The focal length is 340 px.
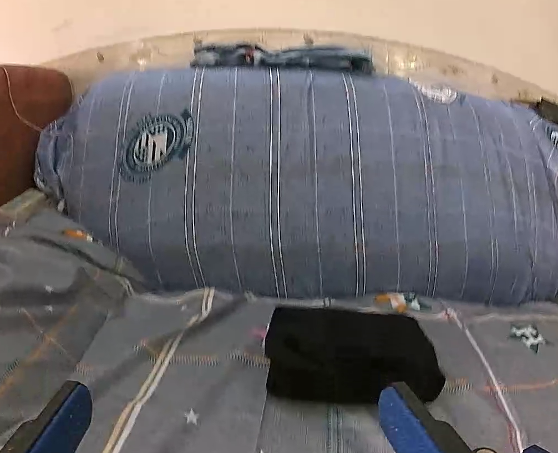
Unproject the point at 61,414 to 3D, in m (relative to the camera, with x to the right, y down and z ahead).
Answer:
(-0.063, 0.053, 0.073)

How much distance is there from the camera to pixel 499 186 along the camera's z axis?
633 mm

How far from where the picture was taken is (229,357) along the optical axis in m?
0.410

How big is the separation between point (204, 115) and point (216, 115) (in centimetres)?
2.3

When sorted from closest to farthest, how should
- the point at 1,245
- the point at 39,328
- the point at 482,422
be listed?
the point at 482,422, the point at 39,328, the point at 1,245

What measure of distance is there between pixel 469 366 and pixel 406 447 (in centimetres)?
40.9

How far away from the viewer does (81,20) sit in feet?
2.563

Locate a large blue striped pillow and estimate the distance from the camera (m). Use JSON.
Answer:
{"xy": [310, 183], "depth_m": 0.626}

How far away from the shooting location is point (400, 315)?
430 millimetres

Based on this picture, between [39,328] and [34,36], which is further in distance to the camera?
[34,36]

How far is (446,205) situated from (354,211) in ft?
0.646

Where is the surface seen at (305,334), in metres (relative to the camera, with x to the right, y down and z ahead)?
(0.031, 0.120, 0.368)

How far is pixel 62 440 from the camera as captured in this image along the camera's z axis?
0.229ft

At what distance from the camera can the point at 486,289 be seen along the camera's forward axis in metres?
0.629

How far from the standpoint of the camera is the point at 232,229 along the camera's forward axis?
24.31 inches

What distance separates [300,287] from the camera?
2.067 feet

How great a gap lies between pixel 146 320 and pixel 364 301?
0.389 metres

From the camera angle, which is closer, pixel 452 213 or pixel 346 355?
pixel 346 355
